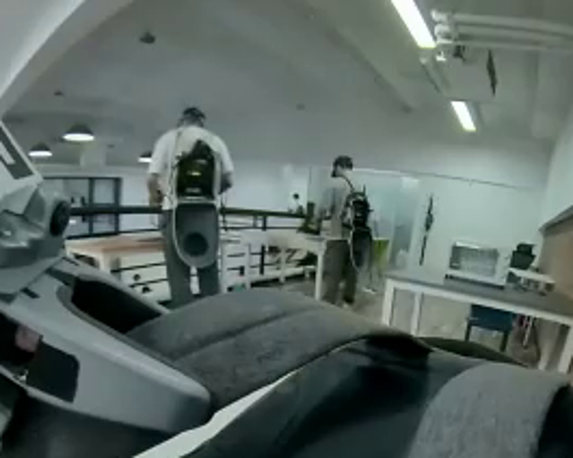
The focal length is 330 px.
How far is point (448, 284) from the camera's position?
1.907 m

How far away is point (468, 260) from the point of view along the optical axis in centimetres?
210.7

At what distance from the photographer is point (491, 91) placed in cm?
372.8

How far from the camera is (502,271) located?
1.875m

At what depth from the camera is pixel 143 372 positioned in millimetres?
131

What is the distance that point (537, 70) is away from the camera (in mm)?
3450

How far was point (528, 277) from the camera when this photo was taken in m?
3.206

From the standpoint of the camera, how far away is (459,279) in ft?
6.873

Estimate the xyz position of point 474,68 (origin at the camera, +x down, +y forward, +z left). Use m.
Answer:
(-1.976, 3.340, -1.934)

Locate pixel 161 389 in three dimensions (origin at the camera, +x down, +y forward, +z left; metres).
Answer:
(0.064, 0.134, 0.057)

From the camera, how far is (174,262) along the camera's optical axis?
2459 mm
